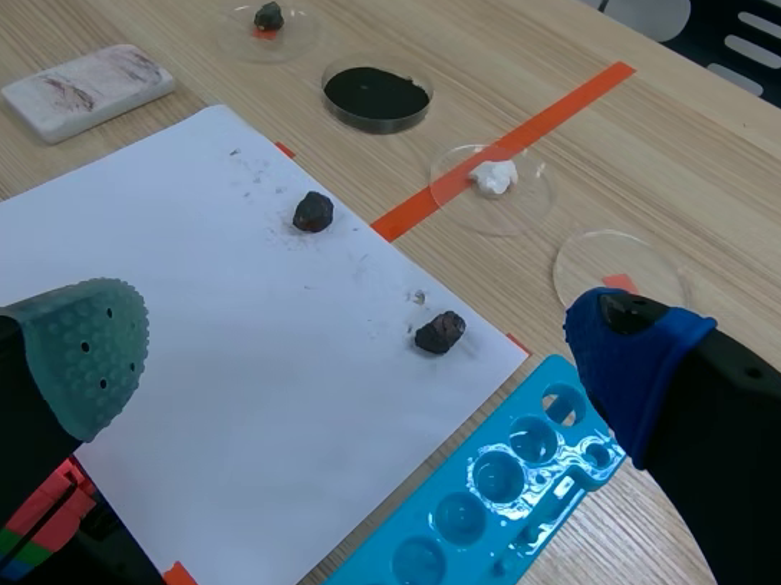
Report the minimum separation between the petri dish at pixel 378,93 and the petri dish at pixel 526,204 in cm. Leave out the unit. 3.3
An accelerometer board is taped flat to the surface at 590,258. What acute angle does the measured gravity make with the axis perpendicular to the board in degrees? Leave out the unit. 1
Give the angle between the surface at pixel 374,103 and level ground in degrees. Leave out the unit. 2
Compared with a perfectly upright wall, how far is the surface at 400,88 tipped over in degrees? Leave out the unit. 87
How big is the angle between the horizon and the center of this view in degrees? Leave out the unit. 55
